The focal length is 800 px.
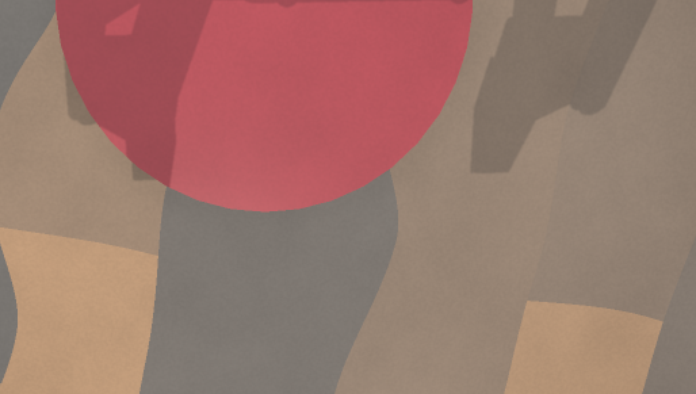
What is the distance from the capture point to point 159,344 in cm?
19.6

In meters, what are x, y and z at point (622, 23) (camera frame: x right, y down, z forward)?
(0.062, -0.040, 0.190)

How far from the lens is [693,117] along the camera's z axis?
0.196 metres

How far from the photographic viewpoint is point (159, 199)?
188 millimetres

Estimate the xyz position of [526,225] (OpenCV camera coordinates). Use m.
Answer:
(0.043, 0.007, 0.198)

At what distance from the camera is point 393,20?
180 mm

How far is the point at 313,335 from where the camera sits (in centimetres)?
19.9

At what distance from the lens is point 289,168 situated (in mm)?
185

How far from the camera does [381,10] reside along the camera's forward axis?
179 millimetres

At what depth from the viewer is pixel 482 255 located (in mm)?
199
